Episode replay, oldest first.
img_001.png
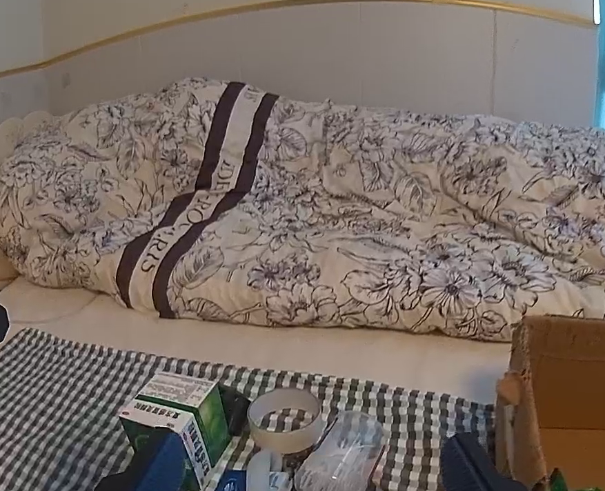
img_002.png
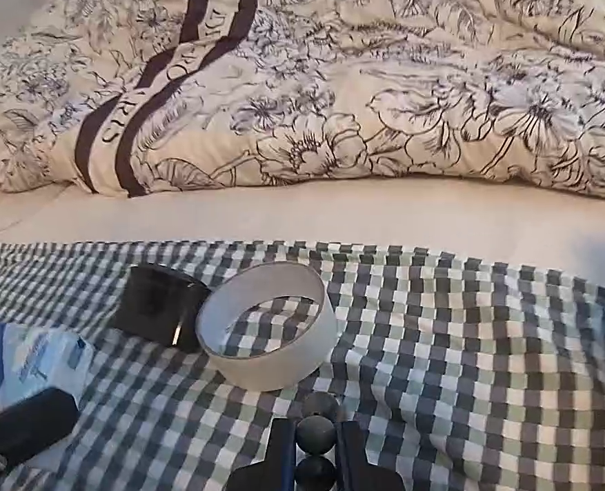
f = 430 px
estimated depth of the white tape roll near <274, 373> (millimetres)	227
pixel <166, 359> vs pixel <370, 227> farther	pixel <370, 227>
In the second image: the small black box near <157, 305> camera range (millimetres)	271
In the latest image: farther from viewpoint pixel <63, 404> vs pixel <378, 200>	pixel <378, 200>
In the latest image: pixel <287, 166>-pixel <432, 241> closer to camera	pixel <432, 241>
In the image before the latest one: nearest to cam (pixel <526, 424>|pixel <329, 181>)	pixel <526, 424>
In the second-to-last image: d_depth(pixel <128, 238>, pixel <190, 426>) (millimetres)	429
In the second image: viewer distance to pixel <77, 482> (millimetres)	199
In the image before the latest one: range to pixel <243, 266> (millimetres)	683
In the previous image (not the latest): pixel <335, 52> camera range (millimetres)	1220
